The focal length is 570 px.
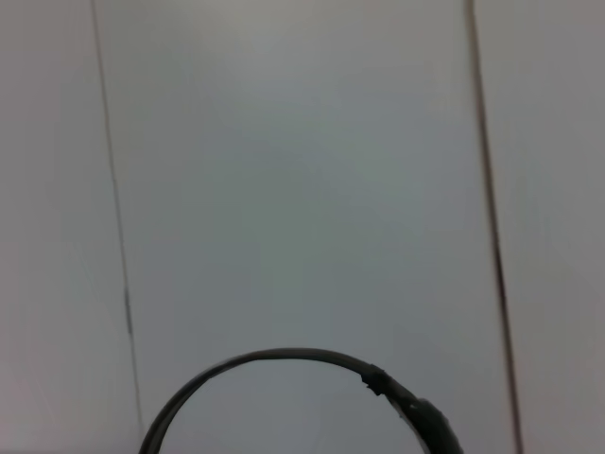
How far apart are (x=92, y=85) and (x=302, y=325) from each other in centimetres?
34.3

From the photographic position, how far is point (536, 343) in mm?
394

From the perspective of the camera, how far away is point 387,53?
1.429 feet

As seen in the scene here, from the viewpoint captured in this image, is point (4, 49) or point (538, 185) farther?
point (4, 49)

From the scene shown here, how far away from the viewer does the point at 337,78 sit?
0.459 metres

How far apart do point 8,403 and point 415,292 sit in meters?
0.553

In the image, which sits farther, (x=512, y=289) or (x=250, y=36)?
(x=250, y=36)

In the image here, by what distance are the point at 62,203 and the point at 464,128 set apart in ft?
1.486

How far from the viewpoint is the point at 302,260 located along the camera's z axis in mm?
489

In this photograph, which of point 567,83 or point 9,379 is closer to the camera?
point 567,83

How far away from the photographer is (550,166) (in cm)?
38.1

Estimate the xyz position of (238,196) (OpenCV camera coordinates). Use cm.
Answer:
(-6.4, -2.9, 52.0)

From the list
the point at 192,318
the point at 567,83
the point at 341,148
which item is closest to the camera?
the point at 567,83

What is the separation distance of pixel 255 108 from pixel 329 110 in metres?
0.075

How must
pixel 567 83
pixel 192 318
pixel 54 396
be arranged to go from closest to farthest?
1. pixel 567 83
2. pixel 192 318
3. pixel 54 396

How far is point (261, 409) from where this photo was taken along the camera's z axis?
0.524 meters

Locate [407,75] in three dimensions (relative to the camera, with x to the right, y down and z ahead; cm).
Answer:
(7.4, -11.4, 42.8)

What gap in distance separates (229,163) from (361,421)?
252 millimetres

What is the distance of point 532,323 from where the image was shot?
1.294 ft

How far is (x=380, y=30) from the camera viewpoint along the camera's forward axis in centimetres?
43.7

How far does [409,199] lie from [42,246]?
1.475ft

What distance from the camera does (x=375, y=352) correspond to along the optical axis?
458 millimetres

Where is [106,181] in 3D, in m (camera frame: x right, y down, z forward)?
(-0.214, -0.050, 0.607)
